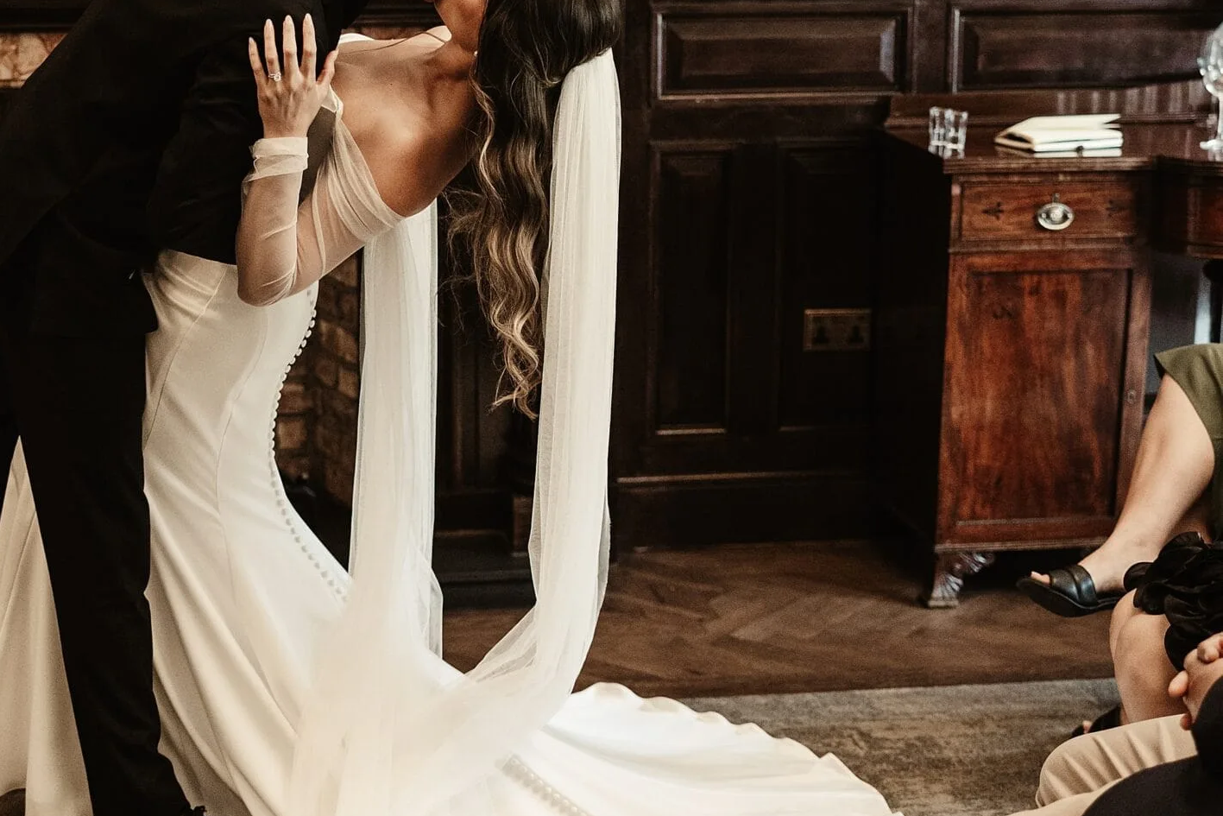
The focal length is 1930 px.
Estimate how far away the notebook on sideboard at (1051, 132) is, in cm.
431.2
